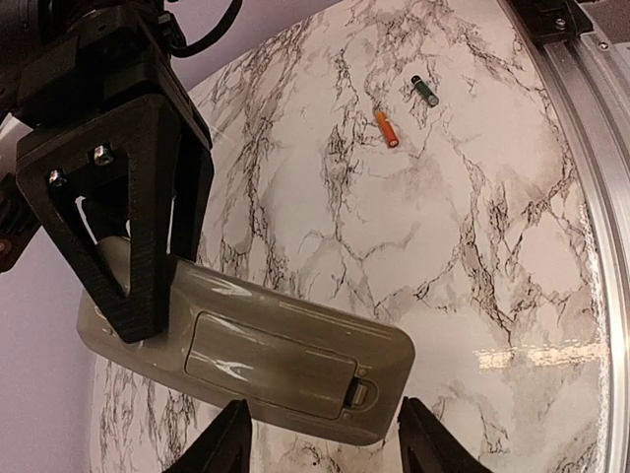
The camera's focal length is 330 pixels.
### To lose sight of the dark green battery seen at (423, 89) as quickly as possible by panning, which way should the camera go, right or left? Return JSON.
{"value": "left"}

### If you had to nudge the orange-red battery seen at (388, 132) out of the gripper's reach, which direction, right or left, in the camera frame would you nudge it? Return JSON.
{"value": "right"}

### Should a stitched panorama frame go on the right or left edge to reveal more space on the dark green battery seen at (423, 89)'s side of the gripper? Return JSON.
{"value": "right"}

